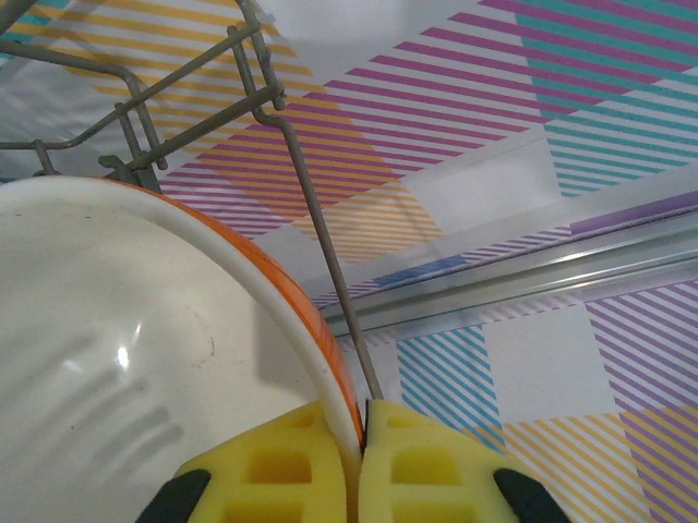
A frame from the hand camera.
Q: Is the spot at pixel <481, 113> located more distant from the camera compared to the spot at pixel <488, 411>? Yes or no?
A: no
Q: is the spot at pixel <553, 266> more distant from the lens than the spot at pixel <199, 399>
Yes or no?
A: yes
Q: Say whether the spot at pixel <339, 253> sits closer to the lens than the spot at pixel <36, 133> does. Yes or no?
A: no
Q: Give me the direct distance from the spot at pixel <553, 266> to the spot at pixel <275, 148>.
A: Somewhere around 25.4 cm.
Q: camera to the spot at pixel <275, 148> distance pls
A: It's 24.2 cm away.
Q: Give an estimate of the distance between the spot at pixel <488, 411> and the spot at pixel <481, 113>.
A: 25.8 cm or so.
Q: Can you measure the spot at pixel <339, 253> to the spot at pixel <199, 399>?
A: Close to 23.9 cm.
